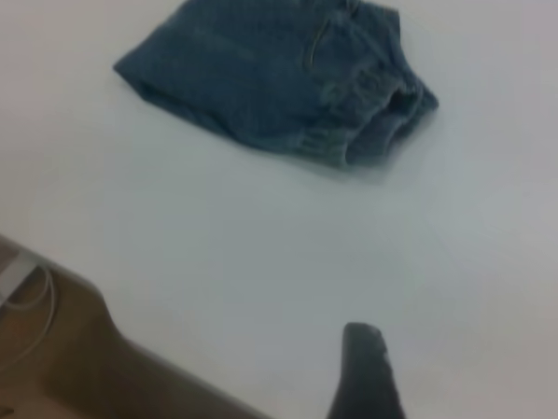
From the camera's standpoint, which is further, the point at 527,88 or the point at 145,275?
the point at 527,88

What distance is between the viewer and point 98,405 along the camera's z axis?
1250 mm

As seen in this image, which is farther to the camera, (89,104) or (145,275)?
(89,104)

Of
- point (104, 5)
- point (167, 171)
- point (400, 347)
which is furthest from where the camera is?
point (104, 5)

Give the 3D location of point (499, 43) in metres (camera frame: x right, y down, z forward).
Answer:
(0.241, -0.182, 0.626)

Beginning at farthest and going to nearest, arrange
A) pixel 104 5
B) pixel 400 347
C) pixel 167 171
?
pixel 104 5, pixel 167 171, pixel 400 347

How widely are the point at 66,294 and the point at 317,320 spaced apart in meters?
1.112

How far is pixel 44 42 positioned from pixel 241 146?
0.859 ft

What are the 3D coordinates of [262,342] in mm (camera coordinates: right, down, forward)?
(-12, 99, 425)

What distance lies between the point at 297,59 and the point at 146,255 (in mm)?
236

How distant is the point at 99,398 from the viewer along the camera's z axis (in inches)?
49.51

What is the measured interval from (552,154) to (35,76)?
1.685 ft

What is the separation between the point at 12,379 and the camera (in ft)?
4.204

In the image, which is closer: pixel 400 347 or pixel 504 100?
pixel 400 347

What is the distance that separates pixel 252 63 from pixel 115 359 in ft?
3.160

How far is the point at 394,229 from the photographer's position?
0.483 m

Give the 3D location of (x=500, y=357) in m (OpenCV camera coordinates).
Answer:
(0.163, 0.109, 0.422)

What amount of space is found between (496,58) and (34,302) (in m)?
1.189

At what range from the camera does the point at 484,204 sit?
50.0 cm

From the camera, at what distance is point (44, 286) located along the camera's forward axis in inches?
55.30

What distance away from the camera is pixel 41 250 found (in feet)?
1.538

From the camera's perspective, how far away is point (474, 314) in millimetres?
441

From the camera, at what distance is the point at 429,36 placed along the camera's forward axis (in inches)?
24.82
